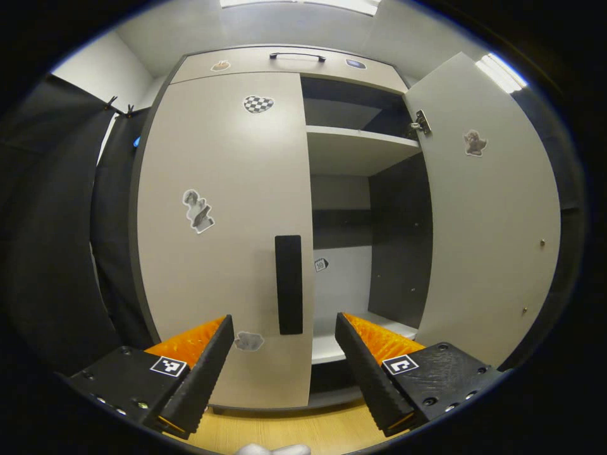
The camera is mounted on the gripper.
The distance between the lens and pixel 298,246 is 23.3 centimeters.
From where the picture was taken, pixel 229,168 is about 24.5 centimeters away.
Going straight from pixel 159,107 to pixel 189,126 covers 9.3 centimeters.
